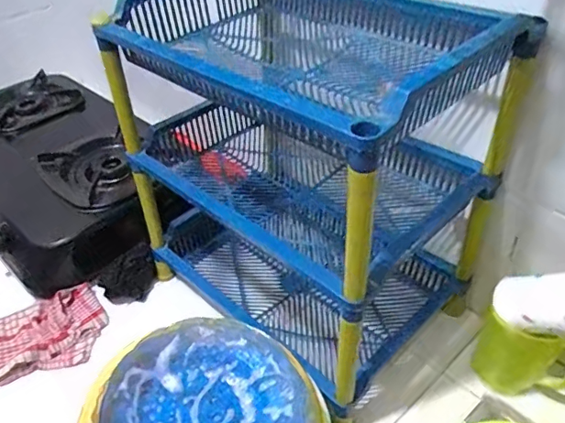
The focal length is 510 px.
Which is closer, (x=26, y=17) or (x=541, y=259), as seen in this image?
(x=541, y=259)

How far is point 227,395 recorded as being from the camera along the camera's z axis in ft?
1.670

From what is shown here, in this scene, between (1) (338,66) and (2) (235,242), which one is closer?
(1) (338,66)

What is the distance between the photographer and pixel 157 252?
79.7 cm

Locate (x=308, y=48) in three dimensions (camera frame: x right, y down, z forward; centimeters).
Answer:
(3.1, -19.9, 62.8)

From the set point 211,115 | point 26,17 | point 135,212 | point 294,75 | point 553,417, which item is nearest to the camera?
point 294,75

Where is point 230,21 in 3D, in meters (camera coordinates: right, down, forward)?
(-0.070, -0.253, 0.677)

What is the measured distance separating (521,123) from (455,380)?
1.104 ft

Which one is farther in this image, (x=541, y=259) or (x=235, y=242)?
(x=235, y=242)

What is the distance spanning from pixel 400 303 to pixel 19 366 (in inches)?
20.48

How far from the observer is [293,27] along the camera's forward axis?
2.163 ft

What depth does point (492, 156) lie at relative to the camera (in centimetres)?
59.9

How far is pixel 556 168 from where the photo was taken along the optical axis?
1.868 ft

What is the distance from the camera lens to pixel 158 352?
52.1 centimetres

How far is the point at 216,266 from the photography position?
0.835m

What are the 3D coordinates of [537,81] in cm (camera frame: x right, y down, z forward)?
(25.8, -13.3, 54.0)

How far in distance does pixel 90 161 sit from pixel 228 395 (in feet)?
2.028

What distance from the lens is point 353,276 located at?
1.482ft

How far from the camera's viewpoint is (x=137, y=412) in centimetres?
47.6

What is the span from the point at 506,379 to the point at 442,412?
0.087 meters

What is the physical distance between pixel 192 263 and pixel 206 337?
301mm

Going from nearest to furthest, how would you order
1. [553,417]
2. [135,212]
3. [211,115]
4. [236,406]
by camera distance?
[236,406]
[553,417]
[211,115]
[135,212]

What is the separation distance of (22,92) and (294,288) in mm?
803
